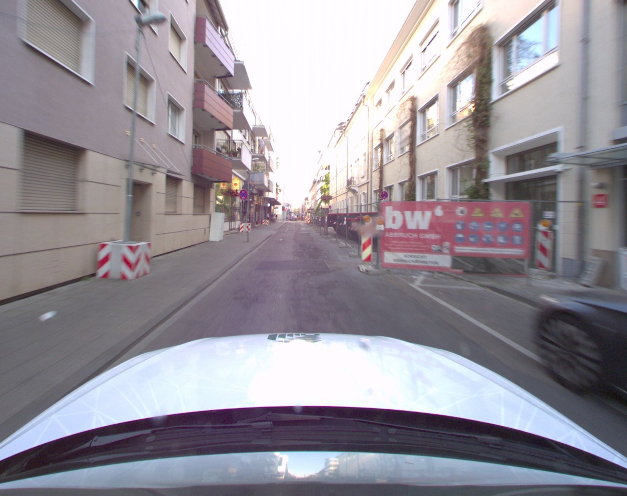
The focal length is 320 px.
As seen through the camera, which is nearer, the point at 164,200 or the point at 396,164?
the point at 164,200

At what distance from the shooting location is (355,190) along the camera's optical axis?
35.7 m

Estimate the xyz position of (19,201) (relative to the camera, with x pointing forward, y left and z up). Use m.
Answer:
(4.75, 4.76, 0.74)

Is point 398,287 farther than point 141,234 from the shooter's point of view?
No

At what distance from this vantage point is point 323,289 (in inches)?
281

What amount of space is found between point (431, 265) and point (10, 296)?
28.5 ft

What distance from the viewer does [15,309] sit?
4.74m

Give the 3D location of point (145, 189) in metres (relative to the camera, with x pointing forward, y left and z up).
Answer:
(9.38, 5.23, 1.79)

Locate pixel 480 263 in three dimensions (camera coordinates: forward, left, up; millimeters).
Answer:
(8318, -4093, -329)

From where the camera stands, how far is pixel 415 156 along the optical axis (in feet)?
63.0

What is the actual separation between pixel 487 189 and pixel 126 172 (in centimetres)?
1193

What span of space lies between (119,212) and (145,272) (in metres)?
1.75

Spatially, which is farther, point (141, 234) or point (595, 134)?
point (141, 234)

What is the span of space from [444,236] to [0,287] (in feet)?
29.5

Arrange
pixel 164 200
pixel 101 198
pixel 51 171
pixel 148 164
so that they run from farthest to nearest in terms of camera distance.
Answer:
pixel 164 200 > pixel 148 164 > pixel 101 198 > pixel 51 171

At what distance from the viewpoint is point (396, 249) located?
8.78 metres

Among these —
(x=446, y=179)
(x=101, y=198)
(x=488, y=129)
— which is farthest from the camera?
(x=446, y=179)

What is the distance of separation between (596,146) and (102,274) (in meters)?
11.8

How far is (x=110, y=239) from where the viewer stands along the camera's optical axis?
283 inches

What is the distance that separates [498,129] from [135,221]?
12.6m

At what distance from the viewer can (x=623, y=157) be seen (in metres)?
7.41

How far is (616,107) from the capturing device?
7.49 meters

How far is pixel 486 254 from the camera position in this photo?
27.1 feet
